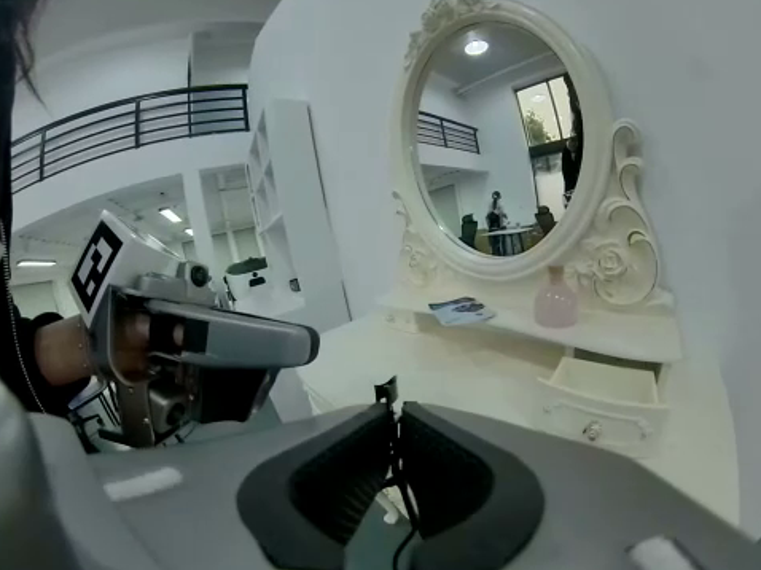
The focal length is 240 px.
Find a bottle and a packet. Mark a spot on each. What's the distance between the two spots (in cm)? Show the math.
Bottle: at (556, 295), depth ≈ 36.9 cm
Packet: at (460, 308), depth ≈ 53.8 cm
Difference in the image plane ≈ 13.3 cm
Depth difference = 53.8 − 36.9 = 16.9 cm
Straight-line distance = √(difference in the image plane² + depth difference²) = √(13.3² + 16.9²) = 21.5 cm
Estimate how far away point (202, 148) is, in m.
2.35
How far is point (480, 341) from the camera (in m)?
0.56
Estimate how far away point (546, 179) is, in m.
0.42
